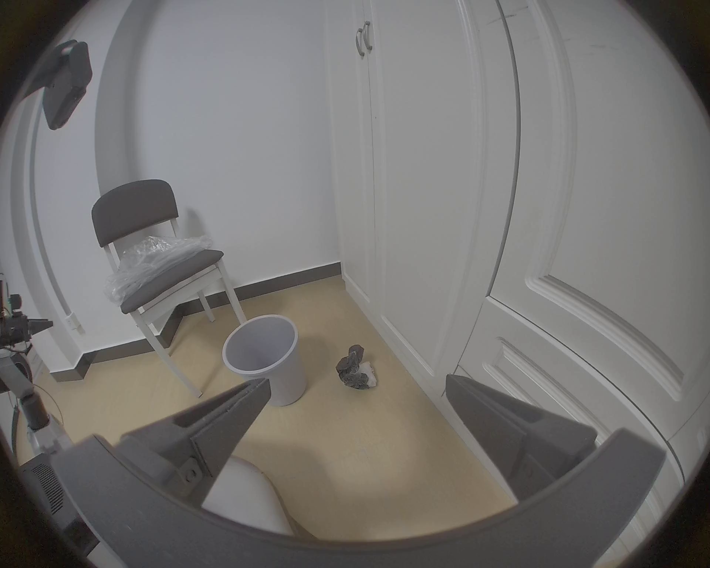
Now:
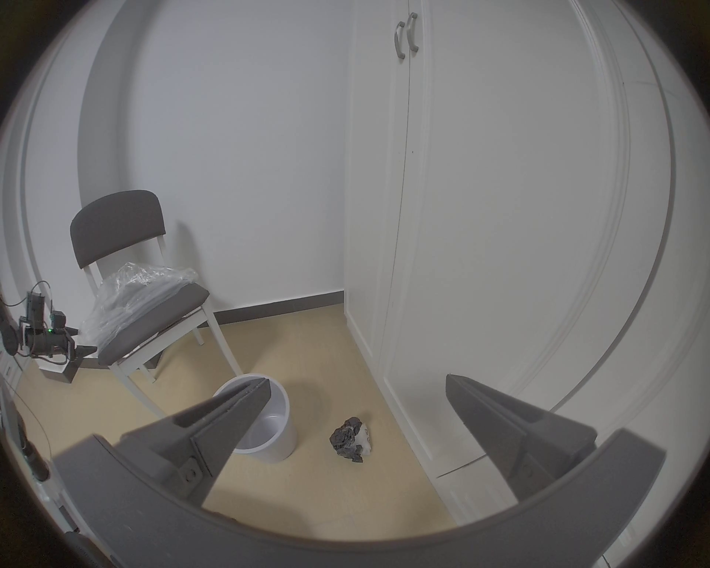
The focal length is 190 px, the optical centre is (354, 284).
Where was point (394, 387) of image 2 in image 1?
[390, 319]
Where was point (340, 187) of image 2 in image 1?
[328, 167]
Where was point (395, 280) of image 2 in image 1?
[377, 217]
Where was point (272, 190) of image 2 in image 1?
[270, 174]
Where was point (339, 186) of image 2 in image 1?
[328, 166]
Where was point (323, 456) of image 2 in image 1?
[332, 394]
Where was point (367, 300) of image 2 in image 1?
[359, 250]
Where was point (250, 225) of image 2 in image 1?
[253, 206]
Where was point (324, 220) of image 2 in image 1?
[317, 197]
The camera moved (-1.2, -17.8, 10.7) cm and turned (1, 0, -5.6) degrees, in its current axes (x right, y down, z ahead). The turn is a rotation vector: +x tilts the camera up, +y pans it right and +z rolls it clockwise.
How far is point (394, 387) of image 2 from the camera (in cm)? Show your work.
Same point in image 1: (390, 319)
Lens distortion: too large to triangulate
Depth by eye ≈ 54.9 cm
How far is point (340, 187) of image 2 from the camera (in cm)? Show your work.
Same point in image 1: (328, 167)
Lens distortion: too large to triangulate
Depth by eye ≈ 86.7 cm
